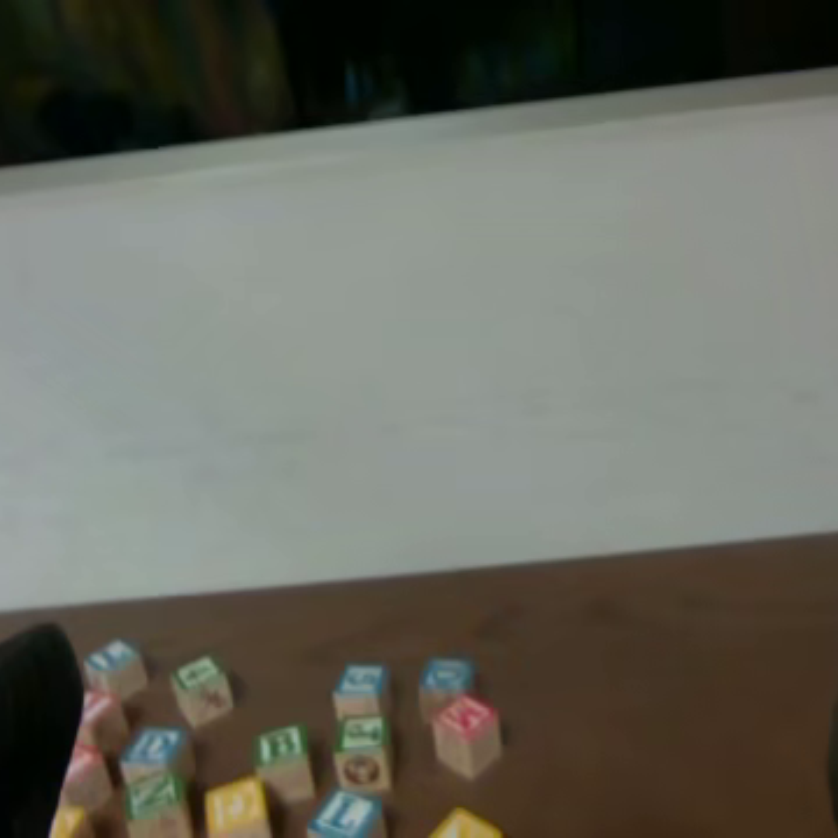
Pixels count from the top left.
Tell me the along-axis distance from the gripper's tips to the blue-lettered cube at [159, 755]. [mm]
250 mm.
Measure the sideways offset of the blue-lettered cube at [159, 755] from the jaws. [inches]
Left 6.9 in.
